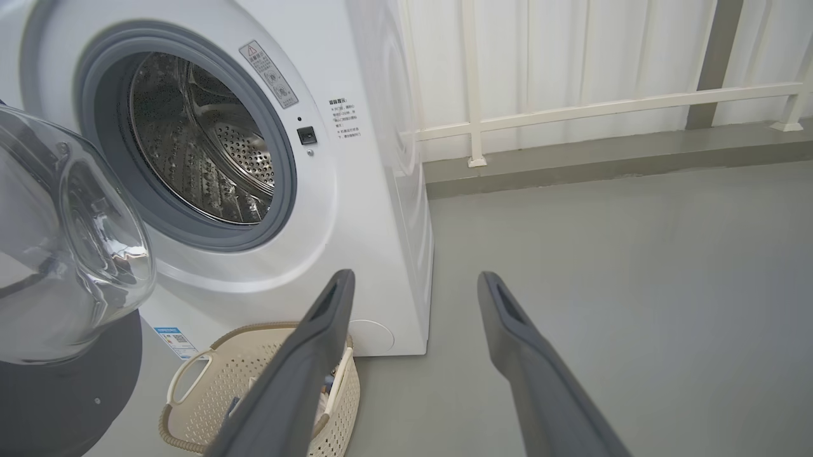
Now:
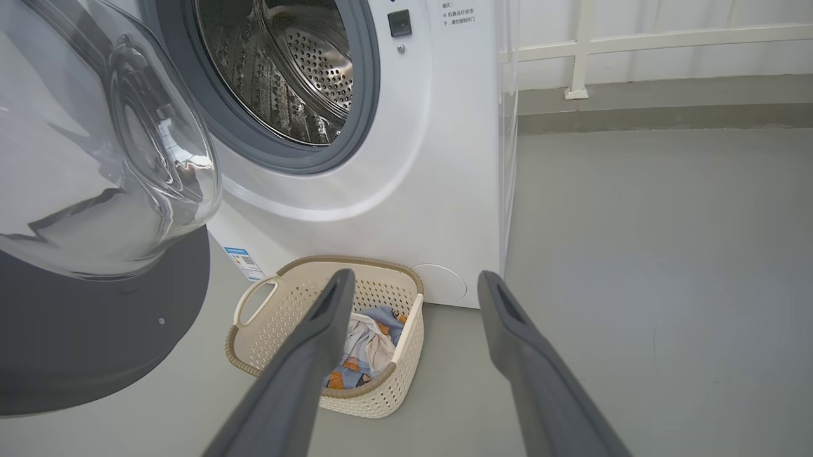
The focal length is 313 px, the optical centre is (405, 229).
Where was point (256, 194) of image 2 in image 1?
[188, 272]
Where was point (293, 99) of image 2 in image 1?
[224, 182]
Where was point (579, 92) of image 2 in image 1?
[479, 161]
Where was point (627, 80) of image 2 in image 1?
[517, 147]
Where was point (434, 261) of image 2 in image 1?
[359, 318]
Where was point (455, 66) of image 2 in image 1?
[352, 165]
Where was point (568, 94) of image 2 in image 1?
[470, 163]
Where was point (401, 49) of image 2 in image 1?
[310, 153]
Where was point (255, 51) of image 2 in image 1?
[186, 143]
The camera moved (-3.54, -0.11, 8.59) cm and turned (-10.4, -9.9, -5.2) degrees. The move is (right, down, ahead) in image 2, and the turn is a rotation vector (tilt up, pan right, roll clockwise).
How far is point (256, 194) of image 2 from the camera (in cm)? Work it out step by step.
Same point in image 1: (188, 272)
Lens distortion: small
Without the rotation = (188, 272) rotated by (10.4, 9.9, 5.2) degrees = (260, 198)
Disparity in x = 260 − 256 = 4 px, too small to triangulate
Depth ≈ 52.0 cm
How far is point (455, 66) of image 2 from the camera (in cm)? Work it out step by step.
Same point in image 1: (352, 165)
Lens distortion: small
Without the rotation = (352, 165) rotated by (10.4, 9.9, 5.2) degrees = (414, 102)
Disparity in x = 414 − 455 = -41 px
Pixels from centre = 414 − 405 = 9 px
Depth = (focal length × move right − pixels from centre × move ahead) ÷ disparity = (313 × (-3.54) − 9 × 8.59) ÷ (-41) = (-1108.02 − 77.31) ÷ (-41) = -1185.33 ÷ (-41) = 28.9 cm
